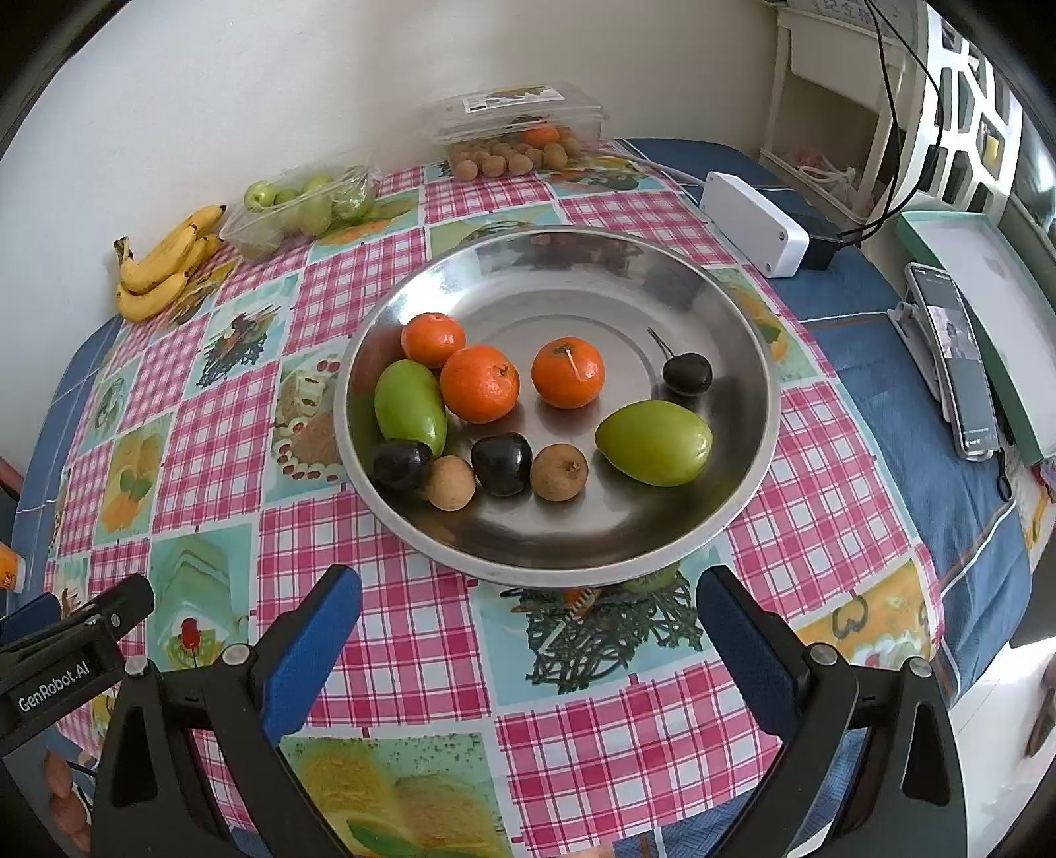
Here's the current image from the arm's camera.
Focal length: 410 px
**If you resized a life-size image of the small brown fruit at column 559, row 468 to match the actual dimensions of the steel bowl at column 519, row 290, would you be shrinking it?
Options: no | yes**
no

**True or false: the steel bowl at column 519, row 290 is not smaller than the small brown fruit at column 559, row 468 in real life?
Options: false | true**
true

